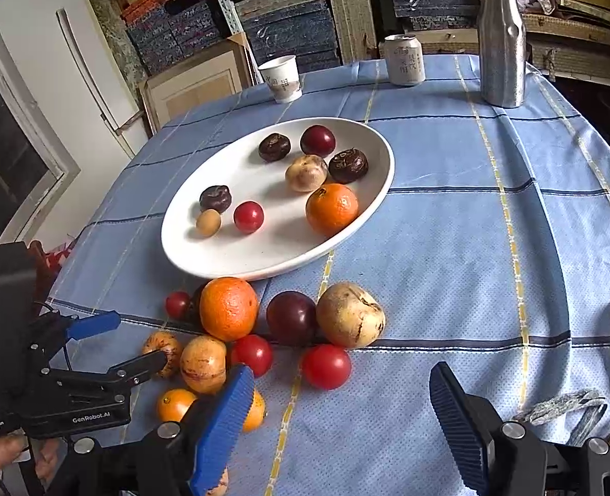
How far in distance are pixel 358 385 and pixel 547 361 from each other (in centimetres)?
13.2

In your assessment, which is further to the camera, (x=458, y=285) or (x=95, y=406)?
(x=458, y=285)

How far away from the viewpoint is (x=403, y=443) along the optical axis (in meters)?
0.158

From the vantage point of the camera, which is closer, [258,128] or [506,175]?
[506,175]

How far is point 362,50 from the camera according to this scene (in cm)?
119.6

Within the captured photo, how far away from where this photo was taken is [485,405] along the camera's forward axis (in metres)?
0.076

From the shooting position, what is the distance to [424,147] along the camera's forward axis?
343mm

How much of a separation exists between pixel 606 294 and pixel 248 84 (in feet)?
4.764

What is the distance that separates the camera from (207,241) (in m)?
0.330

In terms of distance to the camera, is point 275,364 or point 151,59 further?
point 151,59

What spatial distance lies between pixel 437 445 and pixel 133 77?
6.331 feet

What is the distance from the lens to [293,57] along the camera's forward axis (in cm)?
52.6

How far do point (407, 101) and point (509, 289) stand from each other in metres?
0.355

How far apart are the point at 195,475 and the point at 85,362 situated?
0.343 metres

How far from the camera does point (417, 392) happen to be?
6.96 inches

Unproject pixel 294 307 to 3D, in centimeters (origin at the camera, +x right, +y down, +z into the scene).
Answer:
(-0.8, 4.0, 21.1)

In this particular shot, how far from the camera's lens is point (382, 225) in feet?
0.922

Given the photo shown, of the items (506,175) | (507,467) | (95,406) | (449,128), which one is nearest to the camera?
(507,467)

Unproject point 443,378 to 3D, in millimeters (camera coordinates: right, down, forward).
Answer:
(47, 44, 94)

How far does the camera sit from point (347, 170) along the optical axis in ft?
1.014

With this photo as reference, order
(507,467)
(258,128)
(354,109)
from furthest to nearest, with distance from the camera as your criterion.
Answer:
1. (258,128)
2. (354,109)
3. (507,467)

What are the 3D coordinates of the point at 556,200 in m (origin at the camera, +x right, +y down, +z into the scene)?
(0.243, -0.056, 0.236)

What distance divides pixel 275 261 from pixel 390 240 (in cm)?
10.2
